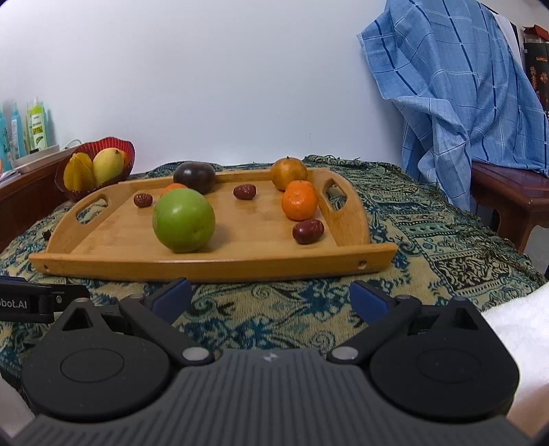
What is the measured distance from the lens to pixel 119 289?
0.651ft

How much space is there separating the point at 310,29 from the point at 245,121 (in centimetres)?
33.3

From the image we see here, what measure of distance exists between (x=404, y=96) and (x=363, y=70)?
17.7 centimetres

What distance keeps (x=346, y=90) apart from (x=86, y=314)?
759 mm

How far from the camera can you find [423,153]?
0.649m

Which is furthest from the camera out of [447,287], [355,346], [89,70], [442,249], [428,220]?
[89,70]

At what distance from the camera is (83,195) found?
1.433 ft

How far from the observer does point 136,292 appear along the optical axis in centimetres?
19.7

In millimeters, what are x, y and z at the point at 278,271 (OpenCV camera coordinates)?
(5, 41, 199)

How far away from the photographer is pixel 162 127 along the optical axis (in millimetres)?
667

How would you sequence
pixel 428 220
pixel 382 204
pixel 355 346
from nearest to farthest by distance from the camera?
pixel 355 346
pixel 428 220
pixel 382 204

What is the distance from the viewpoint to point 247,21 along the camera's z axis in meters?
0.553

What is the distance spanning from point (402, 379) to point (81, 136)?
955mm

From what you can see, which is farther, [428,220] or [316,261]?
[428,220]

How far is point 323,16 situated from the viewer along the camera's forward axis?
1.800 feet

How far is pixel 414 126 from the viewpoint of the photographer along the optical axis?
2.017ft

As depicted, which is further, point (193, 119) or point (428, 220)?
point (193, 119)

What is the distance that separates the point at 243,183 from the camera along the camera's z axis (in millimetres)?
414

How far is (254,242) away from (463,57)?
79.0 centimetres

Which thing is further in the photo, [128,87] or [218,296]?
[128,87]

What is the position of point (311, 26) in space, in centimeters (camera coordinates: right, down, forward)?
(11.0, -54.1, 56.4)

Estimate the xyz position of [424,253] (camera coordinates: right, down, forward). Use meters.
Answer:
(0.156, 0.035, 0.228)

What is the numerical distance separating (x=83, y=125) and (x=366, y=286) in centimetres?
91.4
